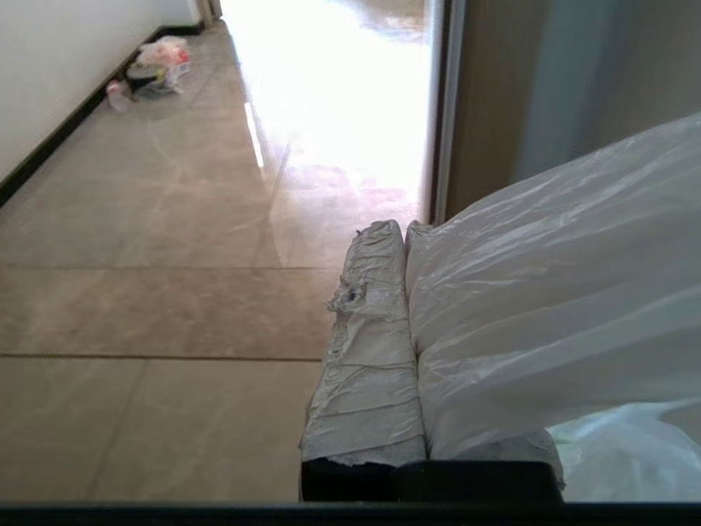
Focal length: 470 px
sensor-to-pixel (333, 243) distance = 1129 mm
less depth (pixel (153, 306) vs pixel (169, 107)) = pixel (153, 306)
pixel (109, 186) depth = 1364 mm
farther object (pixel (283, 328) | pixel (204, 447)) = pixel (283, 328)
depth at pixel (668, 23) = 367 mm
